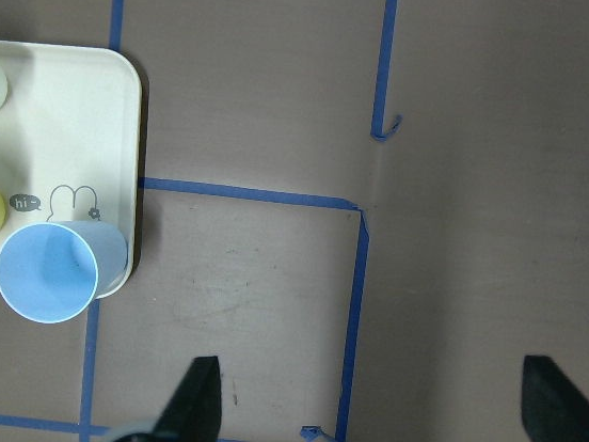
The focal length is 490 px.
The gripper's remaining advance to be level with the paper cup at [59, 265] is 26.7 centimeters.
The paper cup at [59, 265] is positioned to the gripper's left.
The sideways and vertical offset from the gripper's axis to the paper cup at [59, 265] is 25.8 centimeters to the left and 4.1 centimeters down.
